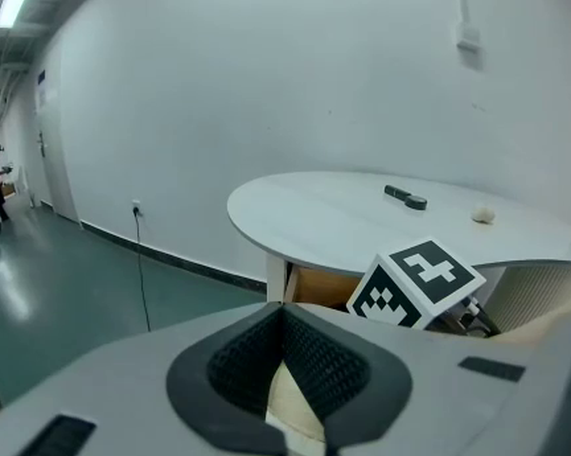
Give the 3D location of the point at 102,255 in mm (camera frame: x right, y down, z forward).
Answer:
(-1561, 278, 1356)

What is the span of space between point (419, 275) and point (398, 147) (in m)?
0.708

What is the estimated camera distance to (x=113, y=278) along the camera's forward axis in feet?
3.862

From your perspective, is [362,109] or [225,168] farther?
[225,168]

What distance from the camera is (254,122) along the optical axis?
2.518 ft

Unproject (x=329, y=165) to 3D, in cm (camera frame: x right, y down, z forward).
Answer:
(17.8, -24.6, 76.3)

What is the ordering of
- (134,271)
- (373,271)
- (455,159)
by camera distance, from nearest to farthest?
(373,271)
(455,159)
(134,271)

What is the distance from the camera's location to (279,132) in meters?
0.761

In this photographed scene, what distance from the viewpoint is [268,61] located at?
64.0 centimetres

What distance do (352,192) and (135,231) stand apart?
1.586m

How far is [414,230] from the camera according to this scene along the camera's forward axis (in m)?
0.306

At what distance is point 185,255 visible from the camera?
4.097 feet

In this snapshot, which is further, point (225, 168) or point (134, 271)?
point (134, 271)

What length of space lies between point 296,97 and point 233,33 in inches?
16.59

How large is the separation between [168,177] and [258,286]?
2.693 ft

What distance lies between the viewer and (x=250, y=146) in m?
0.818

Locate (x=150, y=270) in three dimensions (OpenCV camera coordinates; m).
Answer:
(-0.986, 0.329, 1.296)

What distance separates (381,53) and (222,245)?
1169mm

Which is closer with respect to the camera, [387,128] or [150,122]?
[387,128]

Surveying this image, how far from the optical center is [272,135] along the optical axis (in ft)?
2.534

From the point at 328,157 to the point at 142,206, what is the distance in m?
1.254

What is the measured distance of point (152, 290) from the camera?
1.147m

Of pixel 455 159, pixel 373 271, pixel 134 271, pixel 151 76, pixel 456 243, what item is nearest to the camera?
pixel 373 271
